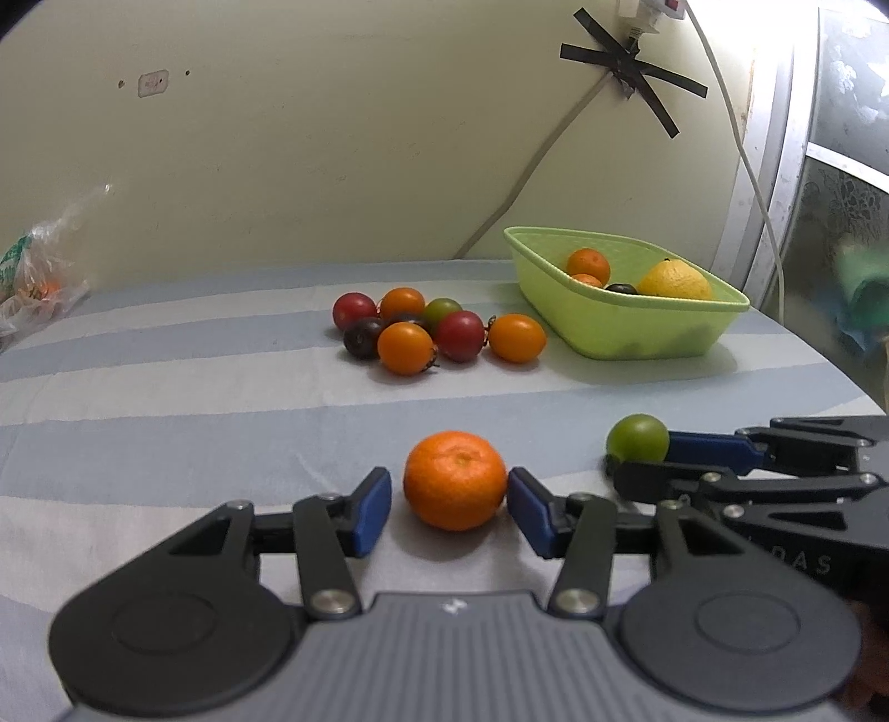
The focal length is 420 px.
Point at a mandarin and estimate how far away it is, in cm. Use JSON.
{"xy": [454, 479], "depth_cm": 13.2}
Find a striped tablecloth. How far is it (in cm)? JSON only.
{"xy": [167, 400], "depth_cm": 20.5}
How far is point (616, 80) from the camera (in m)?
0.370
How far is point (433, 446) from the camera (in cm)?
14.0
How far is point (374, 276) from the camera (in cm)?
38.8
